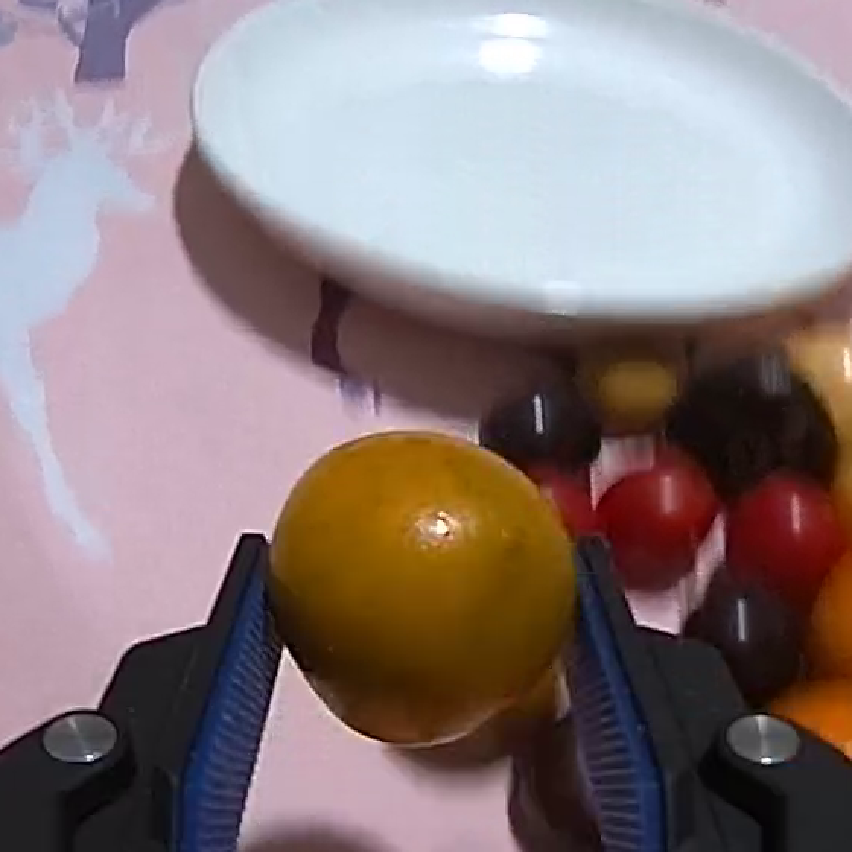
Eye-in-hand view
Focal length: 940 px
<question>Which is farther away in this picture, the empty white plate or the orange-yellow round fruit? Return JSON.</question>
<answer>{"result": "empty white plate"}</answer>
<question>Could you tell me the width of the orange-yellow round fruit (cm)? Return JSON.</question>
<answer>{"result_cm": 3.5}</answer>
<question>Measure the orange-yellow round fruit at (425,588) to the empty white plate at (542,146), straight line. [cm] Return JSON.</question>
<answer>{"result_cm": 28.2}</answer>
